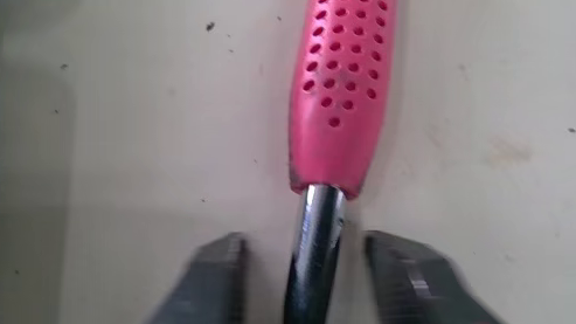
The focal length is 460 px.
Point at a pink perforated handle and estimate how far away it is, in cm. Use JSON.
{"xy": [341, 77], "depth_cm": 9.6}
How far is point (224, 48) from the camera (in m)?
0.115
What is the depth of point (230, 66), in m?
0.114
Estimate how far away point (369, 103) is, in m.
0.094
